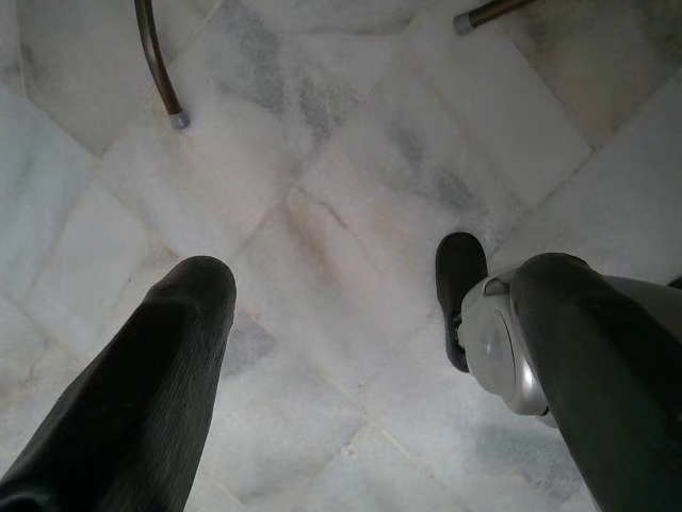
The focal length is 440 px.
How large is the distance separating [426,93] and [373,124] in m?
0.08

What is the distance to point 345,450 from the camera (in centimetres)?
63.0

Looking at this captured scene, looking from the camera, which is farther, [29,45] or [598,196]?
[29,45]

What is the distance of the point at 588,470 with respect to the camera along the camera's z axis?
2.96 inches

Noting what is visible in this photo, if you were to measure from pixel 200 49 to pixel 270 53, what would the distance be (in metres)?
0.10

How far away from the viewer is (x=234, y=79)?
2.052 ft

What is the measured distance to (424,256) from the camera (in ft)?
1.99

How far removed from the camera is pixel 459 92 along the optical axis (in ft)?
1.93

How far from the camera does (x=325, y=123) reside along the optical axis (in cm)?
61.3

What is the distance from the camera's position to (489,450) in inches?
23.79

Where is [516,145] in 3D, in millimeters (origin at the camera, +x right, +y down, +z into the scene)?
(231, -147, 584)

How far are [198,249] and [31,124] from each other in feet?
1.09

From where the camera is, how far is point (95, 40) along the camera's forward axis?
649mm

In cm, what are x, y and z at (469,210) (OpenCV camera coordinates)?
(17.1, -6.0, 59.6)

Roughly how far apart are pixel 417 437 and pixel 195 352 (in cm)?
60.9

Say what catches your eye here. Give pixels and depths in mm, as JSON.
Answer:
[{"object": "marble floor", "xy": [341, 191], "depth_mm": 616}]

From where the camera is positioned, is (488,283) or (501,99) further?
(501,99)

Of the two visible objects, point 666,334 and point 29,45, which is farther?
point 29,45
